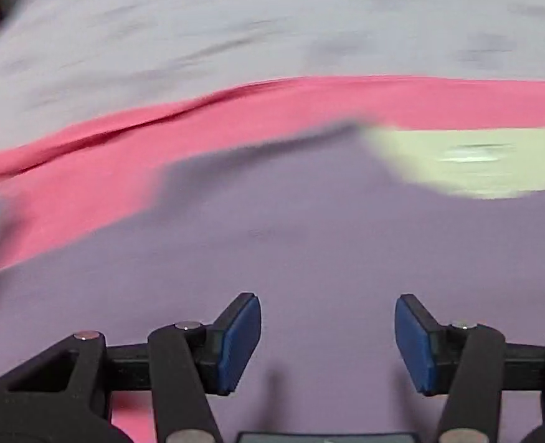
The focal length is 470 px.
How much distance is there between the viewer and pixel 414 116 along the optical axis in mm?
283

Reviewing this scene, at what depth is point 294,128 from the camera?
286 millimetres

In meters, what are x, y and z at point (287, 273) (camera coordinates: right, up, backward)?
(0.007, -0.024, -0.211)

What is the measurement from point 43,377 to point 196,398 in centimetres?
3.6

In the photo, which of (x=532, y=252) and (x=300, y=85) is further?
(x=300, y=85)

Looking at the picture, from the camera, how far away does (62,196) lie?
0.963 feet

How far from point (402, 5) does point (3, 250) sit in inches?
15.03

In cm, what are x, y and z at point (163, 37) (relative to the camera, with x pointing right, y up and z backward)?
(-10.5, 16.8, -40.3)

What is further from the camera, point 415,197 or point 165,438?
point 415,197

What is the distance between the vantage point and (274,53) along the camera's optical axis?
14.04 inches

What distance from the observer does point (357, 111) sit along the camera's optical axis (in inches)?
11.41

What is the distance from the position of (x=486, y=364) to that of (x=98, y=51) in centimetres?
43.8

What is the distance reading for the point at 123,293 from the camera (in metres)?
0.23

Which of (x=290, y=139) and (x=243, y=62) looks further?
(x=243, y=62)

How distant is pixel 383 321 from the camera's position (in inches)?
7.40

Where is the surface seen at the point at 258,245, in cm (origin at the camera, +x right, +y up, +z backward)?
(-0.7, -1.2, -22.4)

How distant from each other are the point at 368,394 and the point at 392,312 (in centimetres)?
3.8

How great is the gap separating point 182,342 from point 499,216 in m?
0.18

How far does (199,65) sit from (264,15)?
0.09 meters

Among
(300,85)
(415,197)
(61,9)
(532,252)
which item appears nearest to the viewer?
(532,252)

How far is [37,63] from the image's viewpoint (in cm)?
42.8

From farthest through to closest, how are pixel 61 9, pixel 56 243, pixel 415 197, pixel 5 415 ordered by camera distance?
pixel 61 9, pixel 56 243, pixel 415 197, pixel 5 415

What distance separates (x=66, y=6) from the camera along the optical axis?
0.51 metres
